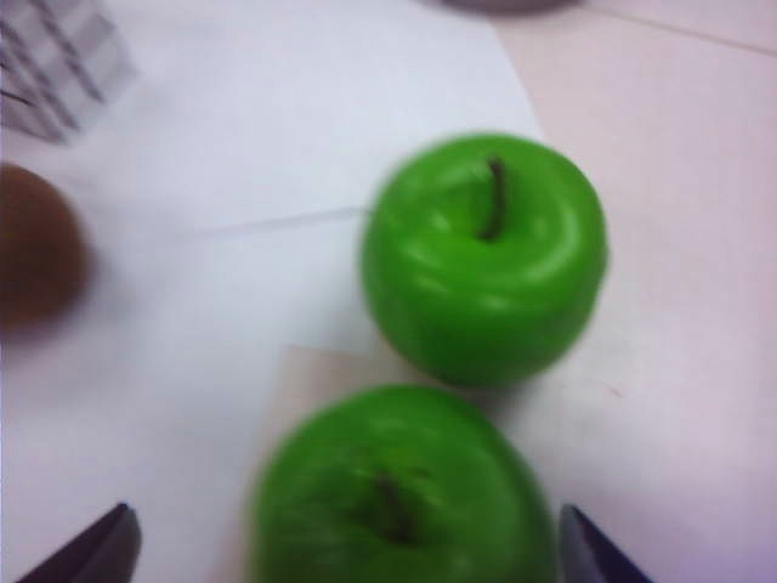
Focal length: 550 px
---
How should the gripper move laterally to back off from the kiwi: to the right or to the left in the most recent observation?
right
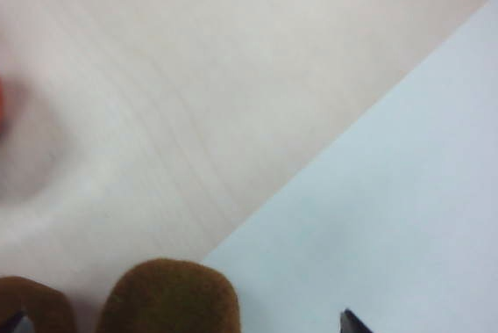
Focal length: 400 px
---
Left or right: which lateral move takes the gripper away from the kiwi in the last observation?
right
